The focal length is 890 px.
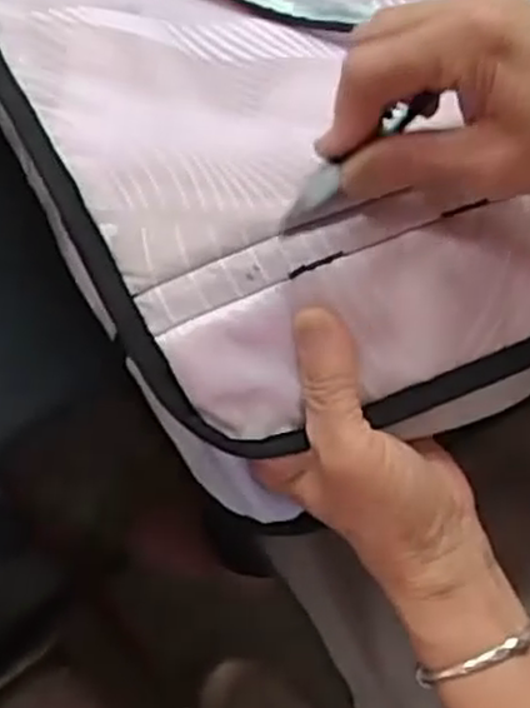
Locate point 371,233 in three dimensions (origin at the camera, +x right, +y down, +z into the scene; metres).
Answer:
(0.044, -0.050, 0.366)

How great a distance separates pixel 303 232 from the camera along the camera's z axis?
14.09 inches

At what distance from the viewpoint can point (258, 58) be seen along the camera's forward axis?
443mm

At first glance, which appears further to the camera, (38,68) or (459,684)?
(38,68)

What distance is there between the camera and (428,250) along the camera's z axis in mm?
372

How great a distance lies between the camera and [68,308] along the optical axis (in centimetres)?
52.5

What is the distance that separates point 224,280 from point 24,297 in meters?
0.206

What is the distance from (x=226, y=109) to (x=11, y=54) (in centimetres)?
10.0

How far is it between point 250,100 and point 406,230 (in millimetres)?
105

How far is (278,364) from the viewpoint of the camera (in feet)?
1.174

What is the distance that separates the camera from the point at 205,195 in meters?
0.366

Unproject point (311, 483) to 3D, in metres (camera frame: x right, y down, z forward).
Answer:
(0.019, 0.052, 0.359)

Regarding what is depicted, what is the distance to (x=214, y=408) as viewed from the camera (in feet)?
1.147

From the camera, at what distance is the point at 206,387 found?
1.138 ft

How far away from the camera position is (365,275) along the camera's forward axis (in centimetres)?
36.2

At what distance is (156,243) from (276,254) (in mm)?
48

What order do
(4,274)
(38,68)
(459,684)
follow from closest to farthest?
(459,684), (38,68), (4,274)

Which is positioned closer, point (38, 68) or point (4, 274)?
point (38, 68)

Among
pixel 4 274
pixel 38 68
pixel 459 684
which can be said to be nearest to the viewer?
pixel 459 684

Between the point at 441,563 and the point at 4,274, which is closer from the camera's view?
the point at 441,563

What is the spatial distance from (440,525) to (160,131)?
0.670 feet

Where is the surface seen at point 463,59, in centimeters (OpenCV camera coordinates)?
(6.9, -10.3, 31.0)

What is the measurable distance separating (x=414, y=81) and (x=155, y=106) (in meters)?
0.128
